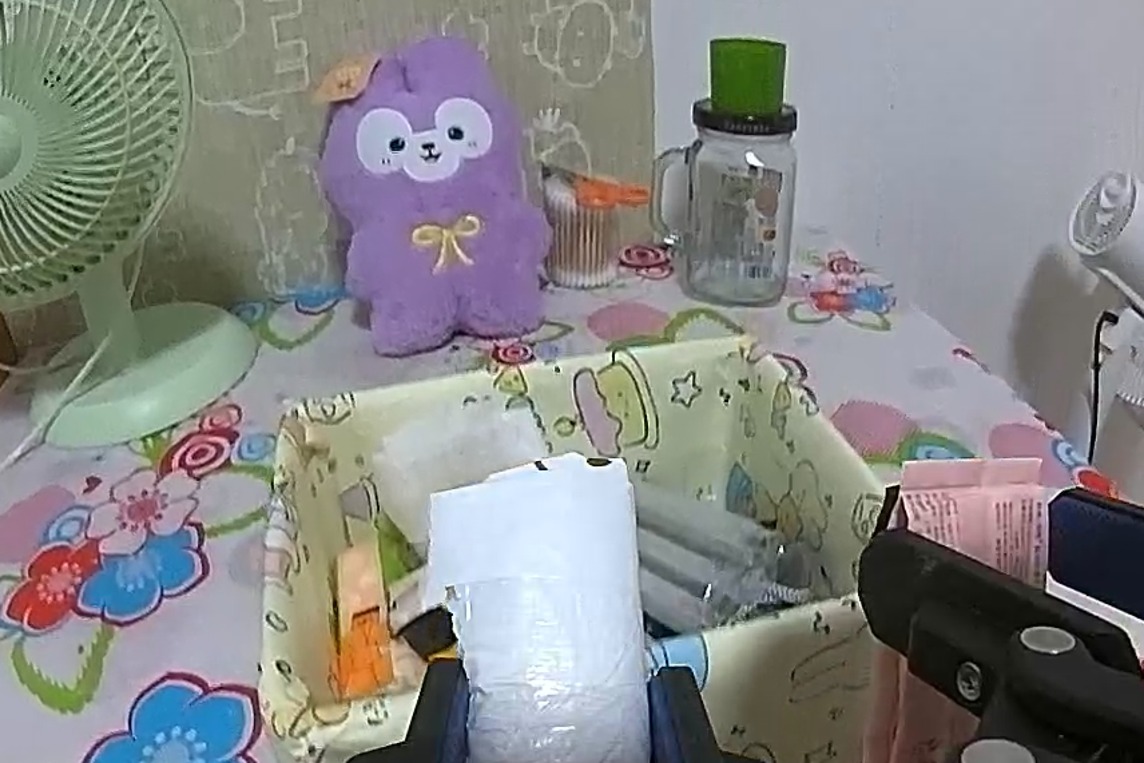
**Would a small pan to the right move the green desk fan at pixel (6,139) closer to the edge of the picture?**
yes

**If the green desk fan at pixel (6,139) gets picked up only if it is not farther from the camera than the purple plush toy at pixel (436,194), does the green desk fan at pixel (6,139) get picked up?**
yes

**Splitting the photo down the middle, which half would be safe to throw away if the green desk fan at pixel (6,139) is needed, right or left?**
right

